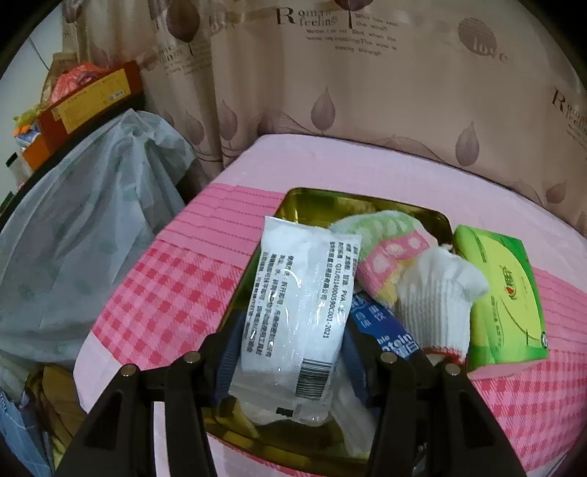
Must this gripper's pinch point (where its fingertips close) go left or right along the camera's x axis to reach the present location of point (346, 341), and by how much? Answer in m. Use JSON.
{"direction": "right", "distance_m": 0.027}

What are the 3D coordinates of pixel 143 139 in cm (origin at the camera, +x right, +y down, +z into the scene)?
(-44.0, -34.2, 51.4)

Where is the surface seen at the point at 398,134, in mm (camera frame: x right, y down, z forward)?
(208, -226, 350)

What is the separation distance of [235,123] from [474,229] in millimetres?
449

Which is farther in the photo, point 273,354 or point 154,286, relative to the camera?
point 154,286

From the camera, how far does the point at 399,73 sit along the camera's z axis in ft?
0.87

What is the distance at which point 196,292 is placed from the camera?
22.1cm

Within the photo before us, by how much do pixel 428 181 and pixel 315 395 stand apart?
14.13 inches

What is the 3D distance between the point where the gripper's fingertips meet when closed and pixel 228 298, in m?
0.10

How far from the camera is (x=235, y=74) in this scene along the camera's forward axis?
32.6 cm

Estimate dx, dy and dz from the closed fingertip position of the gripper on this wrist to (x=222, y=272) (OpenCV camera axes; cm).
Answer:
(-7.2, -1.3, 10.5)

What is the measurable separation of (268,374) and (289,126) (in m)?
0.48

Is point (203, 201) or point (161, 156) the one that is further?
point (161, 156)

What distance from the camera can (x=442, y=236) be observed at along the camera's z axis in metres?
0.19

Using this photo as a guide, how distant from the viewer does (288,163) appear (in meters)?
0.37

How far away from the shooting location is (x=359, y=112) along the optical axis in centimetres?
35.8

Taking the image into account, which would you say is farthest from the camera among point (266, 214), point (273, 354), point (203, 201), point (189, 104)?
point (189, 104)

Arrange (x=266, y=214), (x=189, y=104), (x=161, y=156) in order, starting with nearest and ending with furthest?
(x=266, y=214)
(x=189, y=104)
(x=161, y=156)

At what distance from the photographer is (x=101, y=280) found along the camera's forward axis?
495mm

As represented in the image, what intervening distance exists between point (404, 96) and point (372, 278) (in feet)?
1.21

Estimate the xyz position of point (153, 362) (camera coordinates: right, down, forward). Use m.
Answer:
(-0.132, 0.107, 0.172)

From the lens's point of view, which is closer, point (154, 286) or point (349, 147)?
point (154, 286)

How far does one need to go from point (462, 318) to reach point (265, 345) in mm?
120

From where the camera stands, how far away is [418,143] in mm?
343

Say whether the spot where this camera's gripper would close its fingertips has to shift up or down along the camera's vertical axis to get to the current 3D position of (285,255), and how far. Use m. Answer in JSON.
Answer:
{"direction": "up", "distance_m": 0.033}

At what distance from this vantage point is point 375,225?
15.9cm

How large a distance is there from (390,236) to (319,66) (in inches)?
14.40
